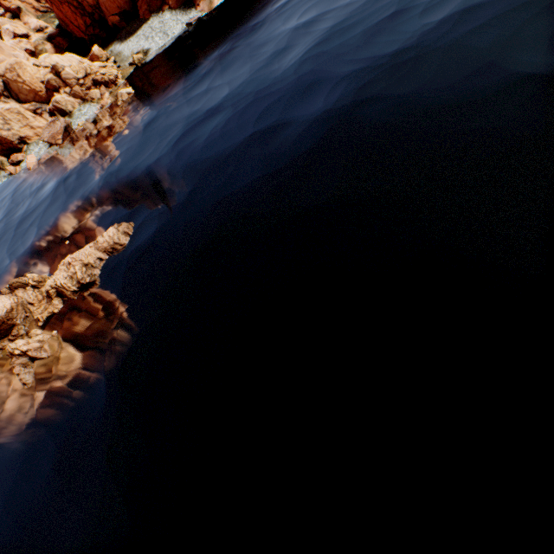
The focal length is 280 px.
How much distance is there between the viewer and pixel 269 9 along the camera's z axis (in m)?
27.8

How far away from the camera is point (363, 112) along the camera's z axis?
13016 millimetres

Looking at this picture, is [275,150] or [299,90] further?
[299,90]

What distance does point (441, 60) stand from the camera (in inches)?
497

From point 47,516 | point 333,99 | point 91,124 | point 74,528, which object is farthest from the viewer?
point 91,124

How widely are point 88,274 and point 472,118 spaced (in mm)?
19243

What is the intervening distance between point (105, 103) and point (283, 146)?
117 feet

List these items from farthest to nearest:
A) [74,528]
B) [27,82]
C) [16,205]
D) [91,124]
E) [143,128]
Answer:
[27,82] → [91,124] → [16,205] → [143,128] → [74,528]

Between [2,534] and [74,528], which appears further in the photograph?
[2,534]

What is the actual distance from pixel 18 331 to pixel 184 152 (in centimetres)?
1470

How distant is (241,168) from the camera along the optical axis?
1504cm

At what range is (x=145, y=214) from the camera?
55.6ft

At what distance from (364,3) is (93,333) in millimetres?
26800

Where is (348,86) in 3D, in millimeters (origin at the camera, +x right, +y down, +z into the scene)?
(3781, -10104, 14664)

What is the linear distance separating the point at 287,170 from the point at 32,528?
54.1ft

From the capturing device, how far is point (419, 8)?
15.7 meters

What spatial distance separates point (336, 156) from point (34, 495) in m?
17.5

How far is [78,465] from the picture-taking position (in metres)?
9.73

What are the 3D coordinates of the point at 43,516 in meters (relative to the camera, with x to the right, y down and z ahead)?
(-7.82, 8.02, 9.28)

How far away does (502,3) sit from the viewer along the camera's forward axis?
12.8 m

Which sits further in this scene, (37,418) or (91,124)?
(91,124)

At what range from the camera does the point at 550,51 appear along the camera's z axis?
10234mm

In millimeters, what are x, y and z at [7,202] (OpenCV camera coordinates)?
(-31728, -8810, 32594)
